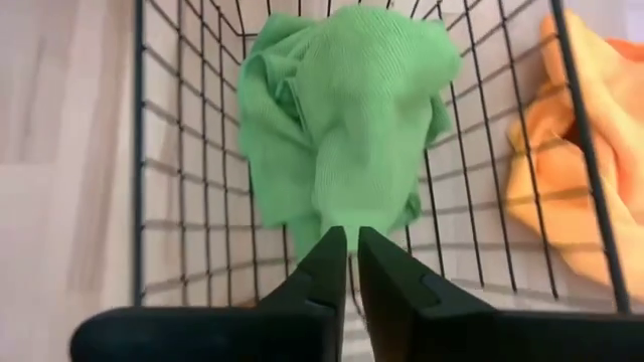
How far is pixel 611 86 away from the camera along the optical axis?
28.1 cm

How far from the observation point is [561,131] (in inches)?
10.19

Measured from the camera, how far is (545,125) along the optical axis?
26.4 centimetres

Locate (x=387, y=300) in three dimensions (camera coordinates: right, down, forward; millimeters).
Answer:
(15, 27, 74)

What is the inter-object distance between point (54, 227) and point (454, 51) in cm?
31.0

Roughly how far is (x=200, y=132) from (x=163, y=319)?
257mm

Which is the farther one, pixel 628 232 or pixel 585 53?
pixel 585 53

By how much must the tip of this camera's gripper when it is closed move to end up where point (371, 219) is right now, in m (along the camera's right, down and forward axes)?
(0.018, 0.004, 0.087)

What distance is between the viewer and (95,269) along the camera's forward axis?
0.812 ft

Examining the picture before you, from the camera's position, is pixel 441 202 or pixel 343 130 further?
pixel 441 202

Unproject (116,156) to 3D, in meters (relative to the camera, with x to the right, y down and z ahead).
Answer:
(-0.168, -0.021, 0.262)

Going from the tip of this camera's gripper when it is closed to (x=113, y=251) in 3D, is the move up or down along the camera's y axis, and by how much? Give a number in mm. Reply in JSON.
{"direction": "down", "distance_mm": 36}

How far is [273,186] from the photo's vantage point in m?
0.250

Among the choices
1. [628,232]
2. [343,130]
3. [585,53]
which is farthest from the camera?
[585,53]

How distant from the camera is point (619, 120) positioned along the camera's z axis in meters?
0.247

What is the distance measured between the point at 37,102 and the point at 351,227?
0.277m

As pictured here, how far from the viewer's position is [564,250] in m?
0.243

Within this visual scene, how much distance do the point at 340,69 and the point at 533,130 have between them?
0.609 feet

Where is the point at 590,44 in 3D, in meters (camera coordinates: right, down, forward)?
(0.227, -0.117, 0.275)

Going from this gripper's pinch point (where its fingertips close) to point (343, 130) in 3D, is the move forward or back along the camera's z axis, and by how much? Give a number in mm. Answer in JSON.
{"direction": "forward", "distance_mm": 87}

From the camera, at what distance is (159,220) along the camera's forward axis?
0.257 meters

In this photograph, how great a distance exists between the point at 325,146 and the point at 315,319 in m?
0.177

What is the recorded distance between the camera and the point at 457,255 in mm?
268

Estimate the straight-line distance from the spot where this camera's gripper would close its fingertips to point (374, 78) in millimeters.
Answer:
96

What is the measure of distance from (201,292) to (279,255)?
65 millimetres

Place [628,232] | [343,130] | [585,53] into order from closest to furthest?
[343,130], [628,232], [585,53]
